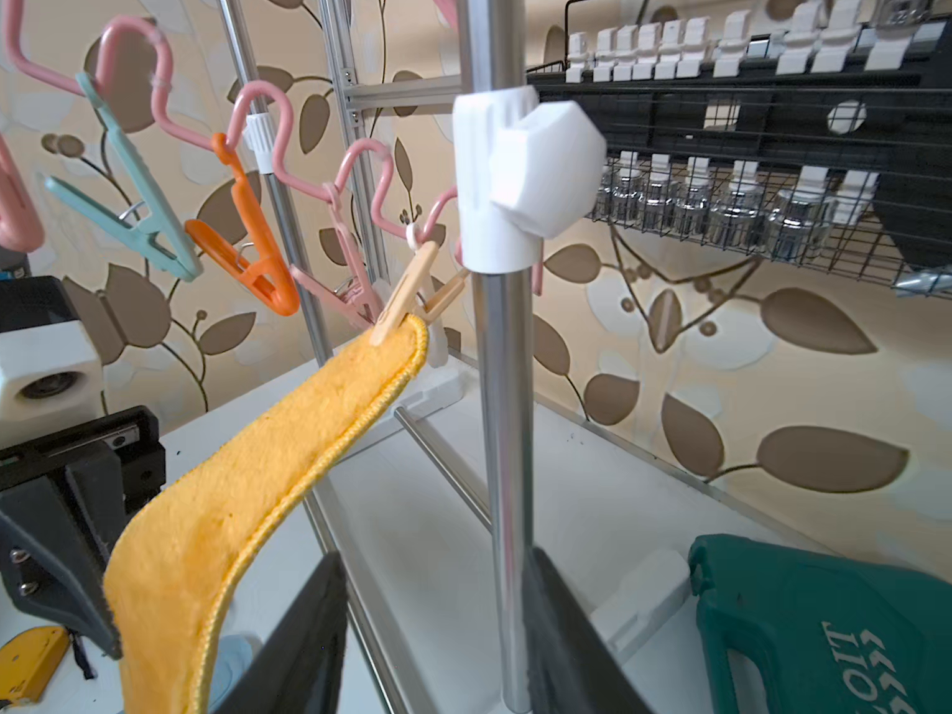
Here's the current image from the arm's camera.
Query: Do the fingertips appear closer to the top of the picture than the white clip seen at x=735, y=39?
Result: no
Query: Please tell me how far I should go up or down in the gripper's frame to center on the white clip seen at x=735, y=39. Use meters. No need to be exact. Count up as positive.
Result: +0.12
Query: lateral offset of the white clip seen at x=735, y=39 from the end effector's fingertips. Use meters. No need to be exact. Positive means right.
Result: +0.16
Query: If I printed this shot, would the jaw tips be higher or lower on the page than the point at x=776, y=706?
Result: higher
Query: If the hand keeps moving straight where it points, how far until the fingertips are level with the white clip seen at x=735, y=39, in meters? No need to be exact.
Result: 0.20
